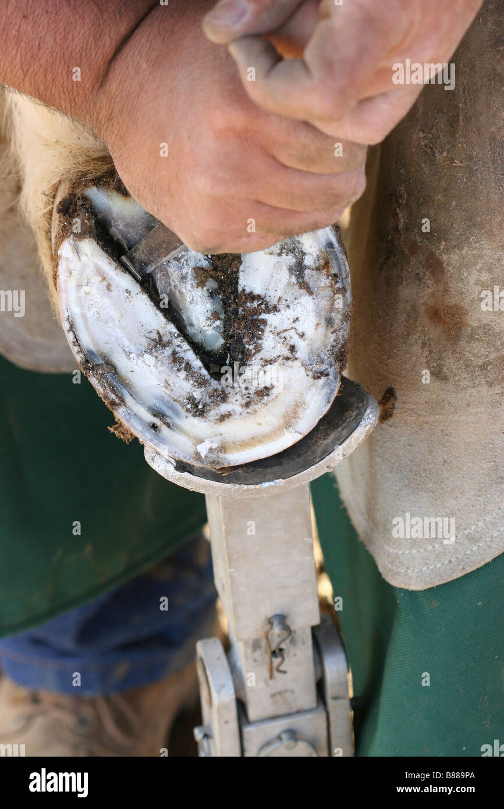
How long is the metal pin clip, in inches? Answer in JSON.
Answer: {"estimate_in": 1.3}
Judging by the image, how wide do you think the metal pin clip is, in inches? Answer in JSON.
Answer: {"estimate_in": 0.4}
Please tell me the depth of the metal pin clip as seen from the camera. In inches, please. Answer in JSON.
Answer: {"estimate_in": 21.2}
